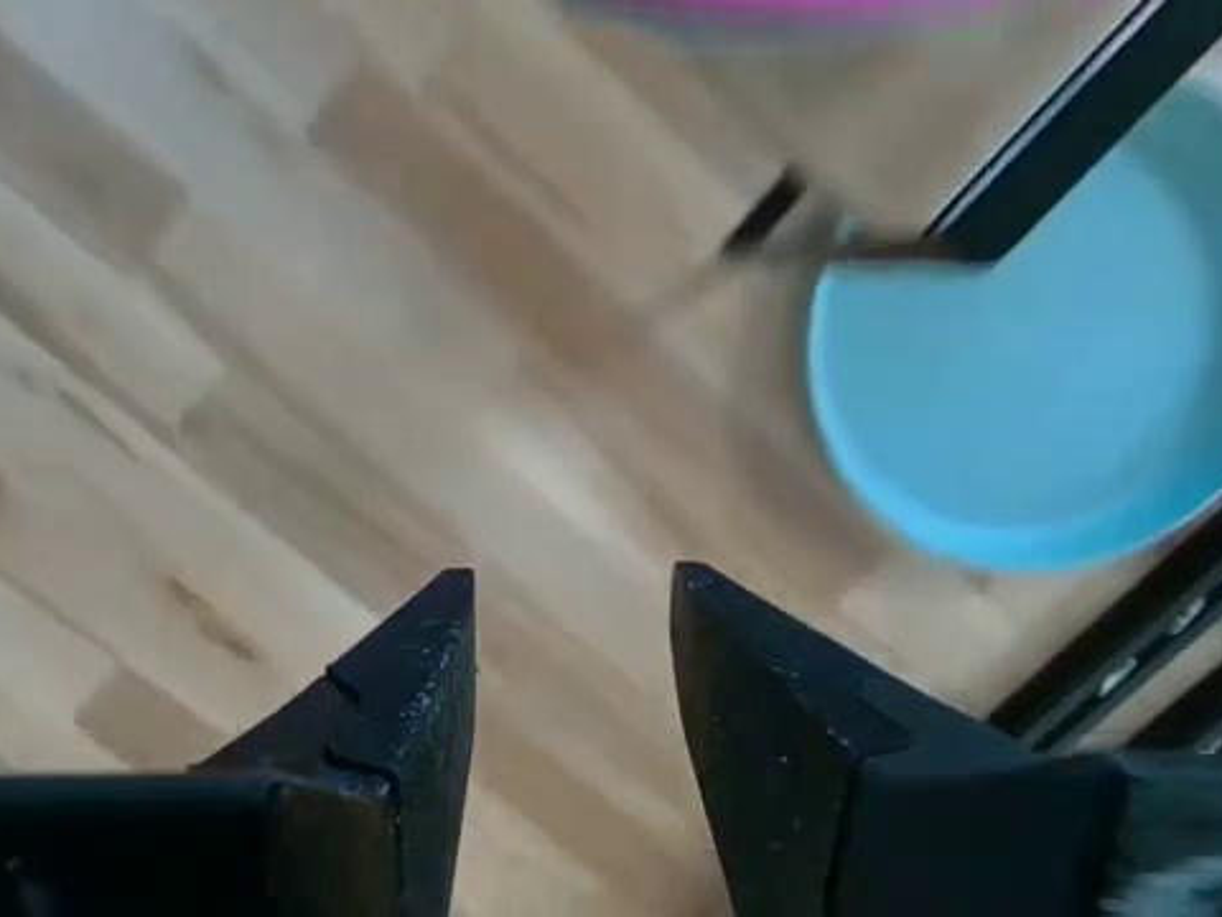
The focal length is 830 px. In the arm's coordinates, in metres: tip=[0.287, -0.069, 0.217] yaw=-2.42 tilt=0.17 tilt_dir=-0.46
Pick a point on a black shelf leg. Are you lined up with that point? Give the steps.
Black shelf leg: pixel (1057, 141)
Where the gripper would land: (565, 396)
Offset right in the picture ≈ 0.081 m
Offset up in the picture ≈ 0.066 m
Picture right, in the arm's axes = (cos(yaw), sin(yaw)) = (cos(-2.42), sin(-2.42)) = (-0.751, -0.661)
Picture up, in the arm's axes = (-sin(yaw), cos(yaw)) = (0.661, -0.751)
Move = offset right × picture right + offset up × picture up = 0.081 × (-0.751, -0.661) + 0.066 × (0.661, -0.751) = (-0.017, -0.103) m
New position = tip + move = (0.287, -0.069) + (-0.017, -0.103) = (0.270, -0.172) m
Distance to move = √((-0.017)² + (-0.103)²) = 0.104 m
Lined up (within 0.02 m)? 0.104 ≥ 0.02, so no
